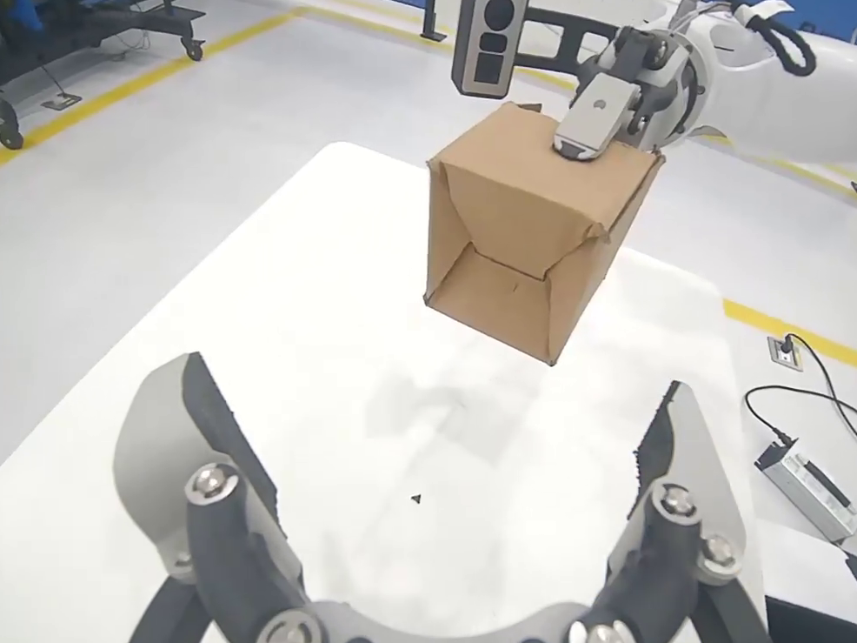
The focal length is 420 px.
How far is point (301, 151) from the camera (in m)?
1.626
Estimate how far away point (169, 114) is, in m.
1.629
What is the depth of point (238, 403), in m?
0.339
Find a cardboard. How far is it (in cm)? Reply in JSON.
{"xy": [528, 229], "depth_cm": 17.2}
